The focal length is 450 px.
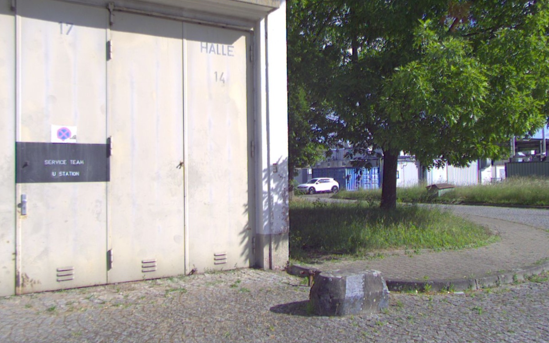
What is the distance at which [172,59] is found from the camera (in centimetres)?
634

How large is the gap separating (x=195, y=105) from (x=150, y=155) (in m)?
0.97

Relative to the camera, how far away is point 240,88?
22.7 ft

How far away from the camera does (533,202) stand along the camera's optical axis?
25.5 metres

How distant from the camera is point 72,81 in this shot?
564 centimetres

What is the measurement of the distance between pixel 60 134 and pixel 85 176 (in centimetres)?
59

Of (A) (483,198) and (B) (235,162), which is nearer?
(B) (235,162)

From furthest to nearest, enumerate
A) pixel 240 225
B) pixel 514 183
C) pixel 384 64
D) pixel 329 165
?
pixel 329 165
pixel 514 183
pixel 384 64
pixel 240 225

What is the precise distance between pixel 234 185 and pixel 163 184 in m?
1.12

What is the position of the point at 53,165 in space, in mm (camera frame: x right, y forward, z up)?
(-2749, 5502, 72)

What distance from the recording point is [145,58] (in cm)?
613

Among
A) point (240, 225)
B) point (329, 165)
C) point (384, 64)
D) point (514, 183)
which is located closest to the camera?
point (240, 225)

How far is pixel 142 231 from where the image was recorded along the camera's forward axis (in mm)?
6073

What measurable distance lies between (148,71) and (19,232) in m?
2.57

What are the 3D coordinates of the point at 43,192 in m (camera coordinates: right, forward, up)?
(-2.84, 5.44, -0.24)

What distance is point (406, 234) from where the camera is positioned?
9.19 m

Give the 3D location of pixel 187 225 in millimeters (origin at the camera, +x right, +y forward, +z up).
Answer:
(-1250, 6423, -735)

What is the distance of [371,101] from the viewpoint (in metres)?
8.52

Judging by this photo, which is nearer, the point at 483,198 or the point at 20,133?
the point at 20,133

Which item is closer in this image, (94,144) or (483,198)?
(94,144)

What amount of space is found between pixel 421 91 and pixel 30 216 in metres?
5.67

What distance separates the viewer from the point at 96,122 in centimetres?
580

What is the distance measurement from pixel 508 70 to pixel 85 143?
23.0 ft
